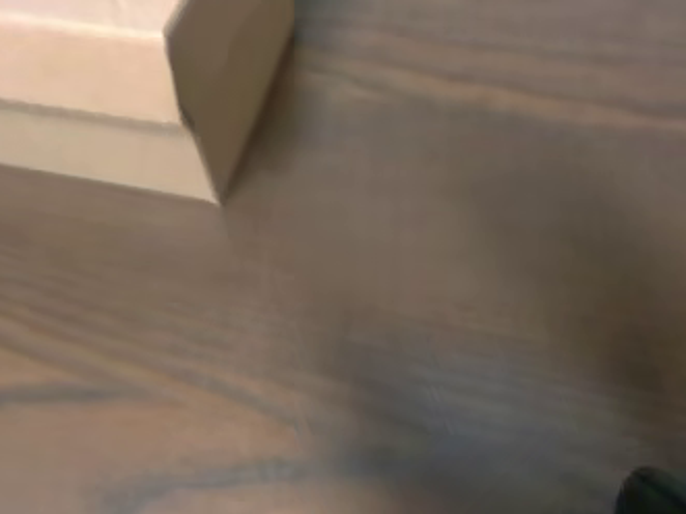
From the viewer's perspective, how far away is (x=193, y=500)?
0.250 metres

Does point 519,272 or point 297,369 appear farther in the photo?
point 519,272

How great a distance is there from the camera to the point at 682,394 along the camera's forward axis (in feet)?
0.875

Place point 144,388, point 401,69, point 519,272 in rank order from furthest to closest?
point 401,69
point 519,272
point 144,388

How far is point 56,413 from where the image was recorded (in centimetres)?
26.9

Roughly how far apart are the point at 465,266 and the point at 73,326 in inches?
6.90

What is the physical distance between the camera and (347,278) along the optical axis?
0.979 feet

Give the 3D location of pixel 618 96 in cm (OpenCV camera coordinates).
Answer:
(13.6, -8.0, 34.8)

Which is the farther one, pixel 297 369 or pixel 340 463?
pixel 297 369

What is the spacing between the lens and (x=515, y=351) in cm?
27.8

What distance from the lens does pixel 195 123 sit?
27.3 centimetres

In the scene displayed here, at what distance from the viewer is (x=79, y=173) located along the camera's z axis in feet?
1.083

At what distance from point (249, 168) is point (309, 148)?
0.105 ft

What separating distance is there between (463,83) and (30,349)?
0.249 m

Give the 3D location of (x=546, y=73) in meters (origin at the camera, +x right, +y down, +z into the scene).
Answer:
(0.104, -0.094, 0.358)

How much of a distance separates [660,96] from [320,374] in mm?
221

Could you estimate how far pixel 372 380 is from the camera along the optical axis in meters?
0.273

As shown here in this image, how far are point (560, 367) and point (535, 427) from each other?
0.091 feet

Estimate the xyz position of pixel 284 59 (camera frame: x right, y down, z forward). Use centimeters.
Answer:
(-3.3, -10.9, 37.2)

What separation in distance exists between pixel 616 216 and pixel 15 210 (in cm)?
28.6

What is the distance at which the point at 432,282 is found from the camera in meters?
0.296

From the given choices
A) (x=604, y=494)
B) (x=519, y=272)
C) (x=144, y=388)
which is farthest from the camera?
(x=519, y=272)

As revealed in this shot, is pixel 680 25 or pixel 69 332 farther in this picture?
pixel 680 25
